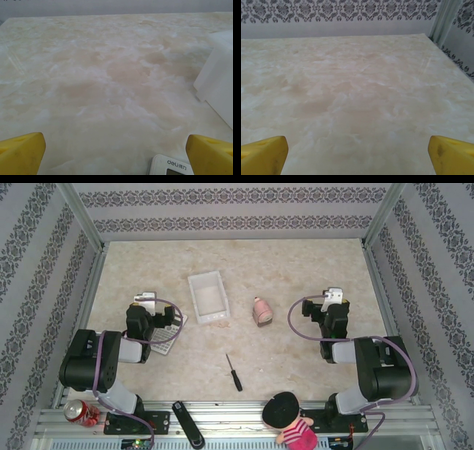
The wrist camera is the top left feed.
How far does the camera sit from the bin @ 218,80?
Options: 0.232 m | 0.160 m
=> 0.160 m
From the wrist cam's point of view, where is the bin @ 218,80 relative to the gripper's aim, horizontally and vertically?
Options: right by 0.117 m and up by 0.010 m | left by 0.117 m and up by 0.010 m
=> right by 0.117 m and up by 0.010 m
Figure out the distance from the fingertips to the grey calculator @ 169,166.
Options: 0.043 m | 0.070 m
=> 0.070 m
